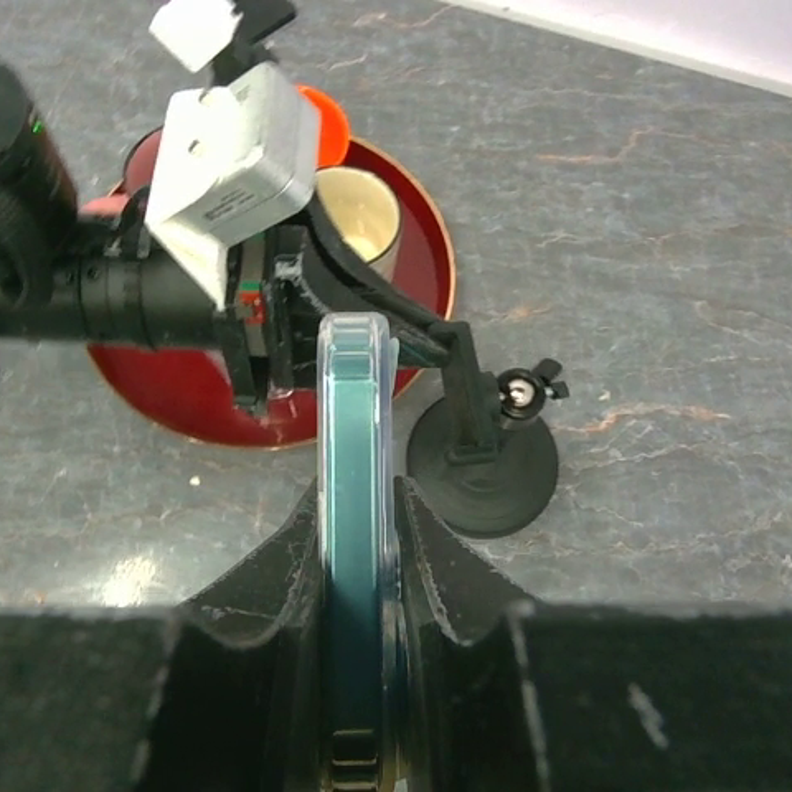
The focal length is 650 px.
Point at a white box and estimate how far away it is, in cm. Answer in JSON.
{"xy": [238, 157], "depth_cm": 17.9}
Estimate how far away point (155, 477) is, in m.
0.48
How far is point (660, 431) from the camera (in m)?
0.51
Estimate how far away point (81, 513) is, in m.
0.47
